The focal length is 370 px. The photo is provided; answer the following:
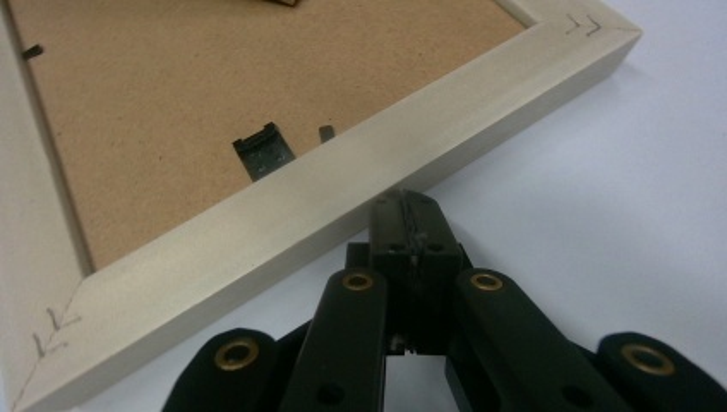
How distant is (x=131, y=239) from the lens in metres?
0.12

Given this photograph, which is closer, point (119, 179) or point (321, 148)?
point (321, 148)

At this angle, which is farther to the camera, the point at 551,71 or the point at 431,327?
the point at 551,71

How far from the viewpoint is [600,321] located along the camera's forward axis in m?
0.10

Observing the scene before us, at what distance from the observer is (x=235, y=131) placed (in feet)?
0.47

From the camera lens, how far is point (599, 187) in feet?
0.40

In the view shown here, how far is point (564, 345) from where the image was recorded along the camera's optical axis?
5.4 cm

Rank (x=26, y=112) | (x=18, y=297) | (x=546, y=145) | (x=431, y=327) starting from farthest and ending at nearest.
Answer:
(x=26, y=112), (x=546, y=145), (x=18, y=297), (x=431, y=327)

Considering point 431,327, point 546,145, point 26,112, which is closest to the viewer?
point 431,327

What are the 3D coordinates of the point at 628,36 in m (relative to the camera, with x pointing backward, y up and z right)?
(-0.119, 0.054, 0.086)

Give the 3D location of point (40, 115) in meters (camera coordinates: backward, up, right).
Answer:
(-0.165, 0.040, -0.144)

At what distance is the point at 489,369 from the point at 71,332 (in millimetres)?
100

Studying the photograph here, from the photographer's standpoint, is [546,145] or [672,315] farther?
[546,145]

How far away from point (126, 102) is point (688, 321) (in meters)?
0.22

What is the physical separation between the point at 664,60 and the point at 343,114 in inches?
4.89

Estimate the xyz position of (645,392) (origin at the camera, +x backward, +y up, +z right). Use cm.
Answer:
(-4.9, -2.5, 3.8)

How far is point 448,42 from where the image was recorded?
0.15m

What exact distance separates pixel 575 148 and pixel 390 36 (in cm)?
8.8

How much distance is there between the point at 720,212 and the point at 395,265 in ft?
0.37

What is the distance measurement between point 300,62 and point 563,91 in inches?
4.11

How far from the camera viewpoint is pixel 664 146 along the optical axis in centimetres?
12.6

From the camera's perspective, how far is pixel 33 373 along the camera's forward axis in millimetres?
90

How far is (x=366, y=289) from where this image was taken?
0.07m
